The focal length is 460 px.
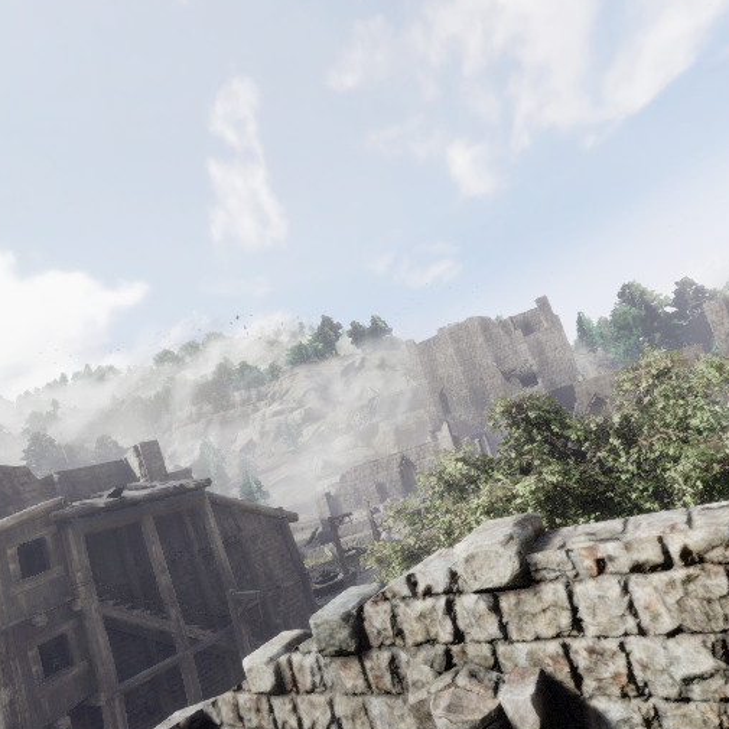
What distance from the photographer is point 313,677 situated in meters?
5.19

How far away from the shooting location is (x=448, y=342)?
63.6 m

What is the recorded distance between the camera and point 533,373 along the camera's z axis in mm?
55704

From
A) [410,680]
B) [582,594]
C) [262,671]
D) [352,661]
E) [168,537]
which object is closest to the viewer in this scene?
[582,594]

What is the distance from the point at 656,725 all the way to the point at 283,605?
817 inches

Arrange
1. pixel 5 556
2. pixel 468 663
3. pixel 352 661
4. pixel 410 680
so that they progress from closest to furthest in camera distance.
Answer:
pixel 468 663
pixel 410 680
pixel 352 661
pixel 5 556

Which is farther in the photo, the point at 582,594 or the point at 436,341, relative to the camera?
the point at 436,341

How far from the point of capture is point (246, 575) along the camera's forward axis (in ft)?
67.1

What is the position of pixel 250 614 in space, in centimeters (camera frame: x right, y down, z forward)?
(-486, 1095, 1981)

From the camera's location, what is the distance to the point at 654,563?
3137 millimetres

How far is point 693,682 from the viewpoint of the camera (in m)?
2.97

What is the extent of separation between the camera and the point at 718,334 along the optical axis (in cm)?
3368

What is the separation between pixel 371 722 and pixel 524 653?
213cm

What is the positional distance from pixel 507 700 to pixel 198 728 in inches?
202

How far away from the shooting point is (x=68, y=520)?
14878 millimetres

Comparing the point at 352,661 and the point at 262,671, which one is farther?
the point at 262,671

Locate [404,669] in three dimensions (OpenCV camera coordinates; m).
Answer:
(0.43, 3.11, 4.45)

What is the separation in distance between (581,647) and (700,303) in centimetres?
8965

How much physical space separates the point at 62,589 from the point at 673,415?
55.2 ft

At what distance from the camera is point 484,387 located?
202ft

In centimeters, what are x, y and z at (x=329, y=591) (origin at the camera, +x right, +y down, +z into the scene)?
(-211, 1472, 2902)

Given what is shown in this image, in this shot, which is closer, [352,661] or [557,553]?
[557,553]

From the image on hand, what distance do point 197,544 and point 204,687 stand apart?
5.30 m
